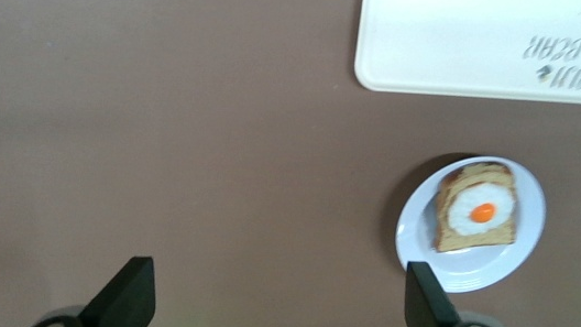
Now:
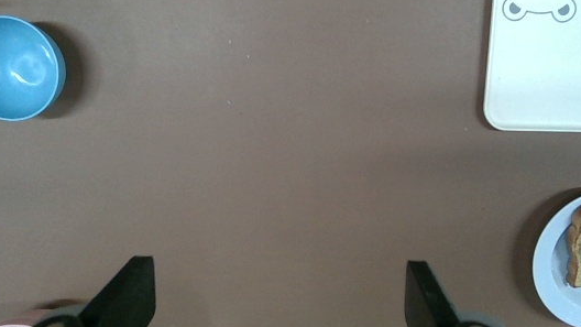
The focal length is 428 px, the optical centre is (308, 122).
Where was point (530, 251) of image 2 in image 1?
[396, 218]
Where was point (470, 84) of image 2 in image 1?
[342, 35]
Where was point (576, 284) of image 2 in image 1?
[440, 249]
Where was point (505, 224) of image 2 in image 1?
[374, 189]
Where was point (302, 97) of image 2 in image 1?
[141, 42]
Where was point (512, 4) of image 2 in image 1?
out of view
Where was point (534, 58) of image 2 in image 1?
[414, 10]
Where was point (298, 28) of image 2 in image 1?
out of view
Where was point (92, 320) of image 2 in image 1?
on the gripper
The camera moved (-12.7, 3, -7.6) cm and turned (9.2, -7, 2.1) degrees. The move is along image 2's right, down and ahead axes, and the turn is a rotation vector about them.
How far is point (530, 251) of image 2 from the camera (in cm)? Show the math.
Match in image 1: (396, 218)
Lens distortion: small
With the camera's turn undone = (396, 218) rotated by (-9.2, 7, -2.1) degrees = (464, 294)
Parallax in x = 464 − 530 = -66 px
Pixels from centre = 464 − 308 = 156 px
Depth = (focal length × move right − pixels from centre × move ahead) / parallax = (428 × (-12.7) − 156 × (-7.6)) / (-66) = (-5435.6 − (-1185.6)) / (-66) = -4250 / (-66) = 64.4 cm
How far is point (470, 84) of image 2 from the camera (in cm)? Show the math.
Match in image 1: (342, 35)
Lens distortion: small
With the camera's turn undone = (342, 35) rotated by (-9.2, 7, -2.1) degrees = (392, 102)
Parallax in x = 392 − 470 = -78 px
Pixels from centre = 392 − 308 = 84 px
Depth = (focal length × move right − pixels from centre × move ahead) / parallax = (428 × (-12.7) − 84 × (-7.6)) / (-78) = (-5435.6 − (-638.4)) / (-78) = -4797.2 / (-78) = 61.5 cm
